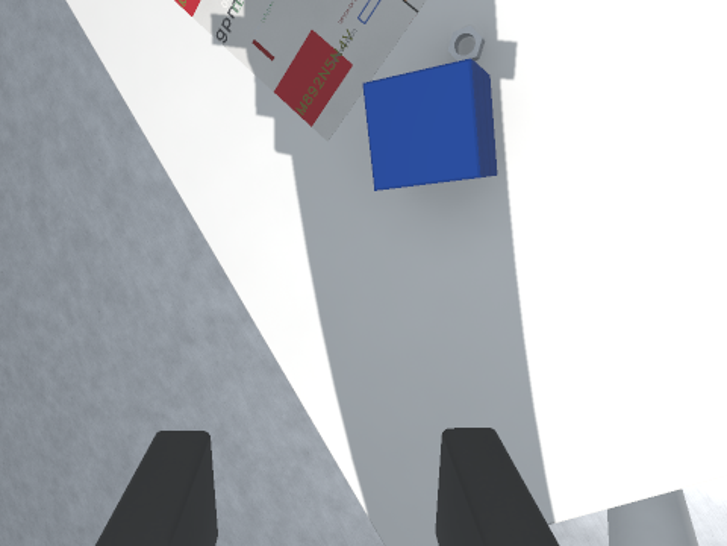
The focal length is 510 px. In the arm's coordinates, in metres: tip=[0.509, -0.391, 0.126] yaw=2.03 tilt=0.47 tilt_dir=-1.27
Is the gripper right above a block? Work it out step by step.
Block: at (430, 126)
Spot straight below the gripper: (484, 290)
Error right in the picture ≈ -0.017 m
Error up in the picture ≈ 0.072 m
Picture right, in the arm's axes = (cos(yaw), sin(yaw)) = (cos(2.03), sin(2.03)) = (-0.443, 0.896)
Picture up, in the arm's axes = (-sin(yaw), cos(yaw)) = (-0.896, -0.443)
Move = error right · picture right + error up · picture up = -0.017 · (-0.443, 0.896) + 0.072 · (-0.896, -0.443) = (-0.057, -0.047) m
Target = tip + move = (0.509, -0.391) + (-0.057, -0.047) = (0.452, -0.438) m
Length of the move = √((-0.057)² + (-0.047)²) = 0.074 m
Lined up (within 0.02 m)? 0.074 ≥ 0.02, so no
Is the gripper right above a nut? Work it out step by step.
Nut: at (459, 38)
Spot straight below the gripper: (484, 290)
Error right in the picture ≈ -0.017 m
Error up in the picture ≈ 0.111 m
Picture right, in the arm's axes = (cos(yaw), sin(yaw)) = (cos(2.03), sin(2.03)) = (-0.443, 0.896)
Picture up, in the arm's axes = (-sin(yaw), cos(yaw)) = (-0.896, -0.443)
Move = error right · picture right + error up · picture up = -0.017 · (-0.443, 0.896) + 0.111 · (-0.896, -0.443) = (-0.092, -0.064) m
Target = tip + move = (0.509, -0.391) + (-0.092, -0.064) = (0.417, -0.455) m
Length of the move = √((-0.092)² + (-0.064)²) = 0.112 m
Lined up (within 0.02 m)? 0.112 ≥ 0.02, so no
